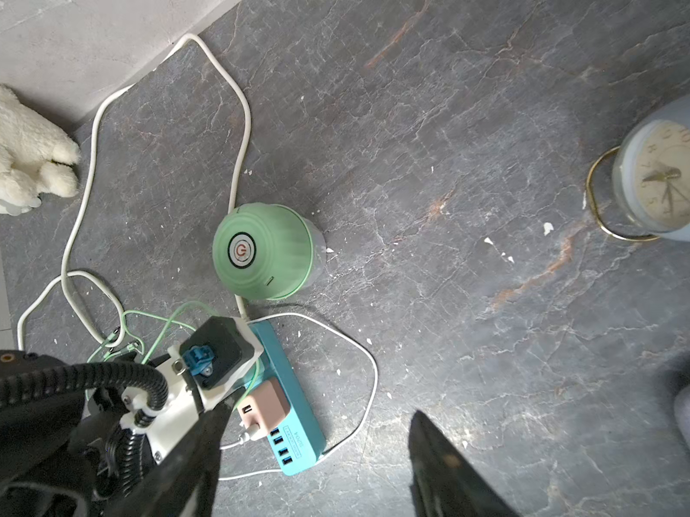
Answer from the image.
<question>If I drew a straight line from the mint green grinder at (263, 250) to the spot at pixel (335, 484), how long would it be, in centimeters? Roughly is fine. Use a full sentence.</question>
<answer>The spot at pixel (335, 484) lies at a distance from the mint green grinder at (263, 250) of about 27 centimeters.</answer>
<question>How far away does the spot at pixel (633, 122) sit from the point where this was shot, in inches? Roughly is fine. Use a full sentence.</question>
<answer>In camera coordinates, the spot at pixel (633, 122) has a depth of 10 inches.</answer>
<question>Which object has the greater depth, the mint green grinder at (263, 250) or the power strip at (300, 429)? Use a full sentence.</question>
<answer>Of the pair the mint green grinder at (263, 250) and the power strip at (300, 429), the one farther out is the power strip.</answer>
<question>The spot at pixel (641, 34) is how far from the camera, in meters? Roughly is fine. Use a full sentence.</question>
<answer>Looking through the camera, the spot at pixel (641, 34) is about 0.26 meters away.</answer>
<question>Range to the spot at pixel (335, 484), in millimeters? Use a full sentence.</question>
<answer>The camera sees the spot at pixel (335, 484) at a depth of 332 millimeters.</answer>
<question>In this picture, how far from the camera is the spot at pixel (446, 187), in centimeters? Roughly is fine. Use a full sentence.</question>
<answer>The depth of the spot at pixel (446, 187) is 30 centimeters.</answer>
